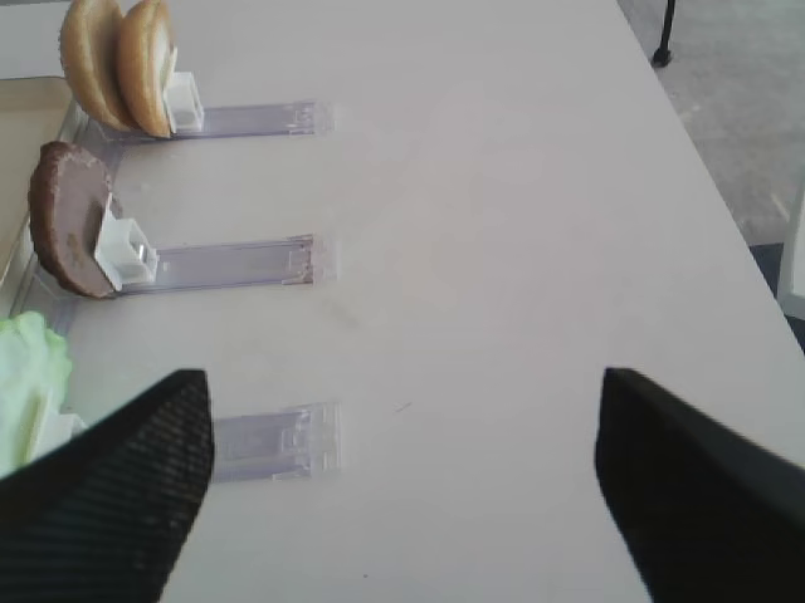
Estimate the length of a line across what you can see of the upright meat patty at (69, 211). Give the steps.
True span ≈ 7.7 cm
Opposite edges: (67, 142), (72, 291)
Span in pixels = √((72 − 67)² + (291 − 142)²) = 149 px
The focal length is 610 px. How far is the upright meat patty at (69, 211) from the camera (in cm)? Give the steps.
Depth = focal length × true span ÷ span in pixels = 610 × 7.7 ÷ 149 = 31.5 cm
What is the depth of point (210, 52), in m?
0.513
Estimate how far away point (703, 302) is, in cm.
36.3
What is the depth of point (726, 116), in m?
1.702
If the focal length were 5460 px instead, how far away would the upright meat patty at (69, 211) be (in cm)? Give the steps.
Depth = focal length × true span ÷ span in pixels = 5460 × 7.7 ÷ 149 = 282.2 cm
